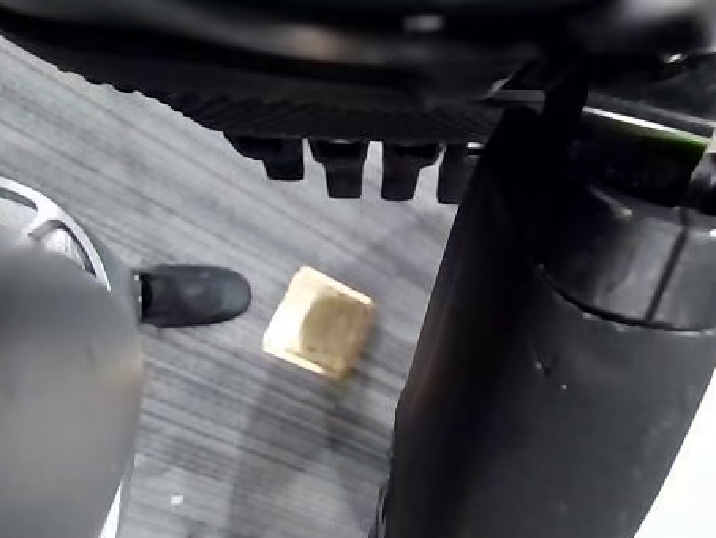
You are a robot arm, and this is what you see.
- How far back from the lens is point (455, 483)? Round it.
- 7 cm
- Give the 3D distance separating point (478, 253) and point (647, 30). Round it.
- 3 cm
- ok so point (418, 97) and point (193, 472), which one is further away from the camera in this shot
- point (193, 472)
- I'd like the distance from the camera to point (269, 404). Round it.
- 64 cm
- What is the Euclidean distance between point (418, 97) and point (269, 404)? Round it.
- 62 cm
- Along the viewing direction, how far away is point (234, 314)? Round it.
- 60 cm
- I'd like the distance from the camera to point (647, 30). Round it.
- 5 cm
